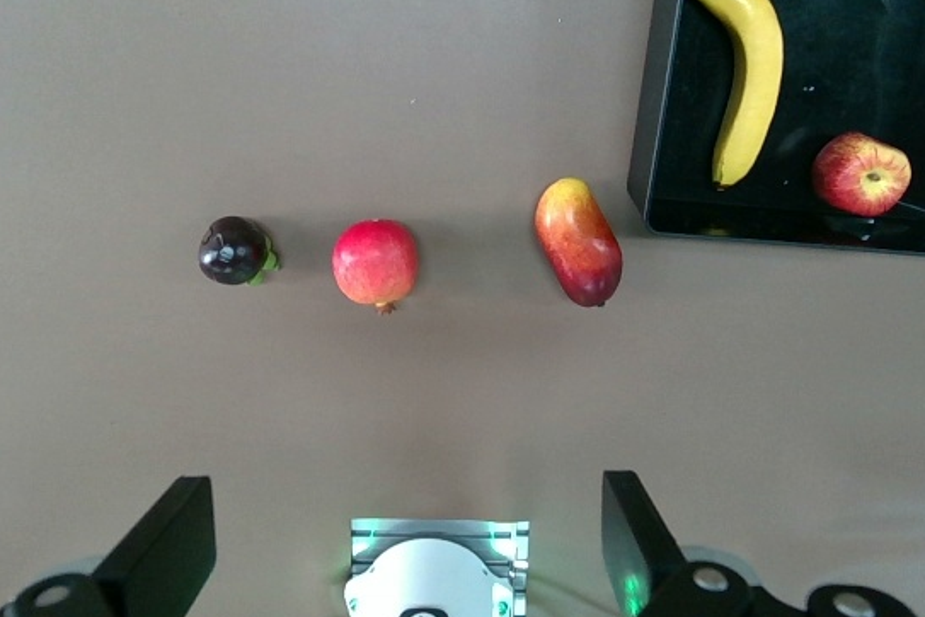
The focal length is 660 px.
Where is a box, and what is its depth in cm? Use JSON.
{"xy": [884, 9], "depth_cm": 57.4}
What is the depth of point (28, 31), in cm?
58.4
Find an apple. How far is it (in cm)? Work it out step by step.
Location: (859, 172)
Edges: (844, 211), (875, 141)
Size in pixels = √((875 - 844)² + (211 - 141)²) = 77 px
Real size ≈ 6.2 cm
Distance from the camera = focal length × real size / size in pixels = 660 × 6.2 / 77 = 53.1 cm
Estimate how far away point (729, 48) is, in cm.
58.4
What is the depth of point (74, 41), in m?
0.586
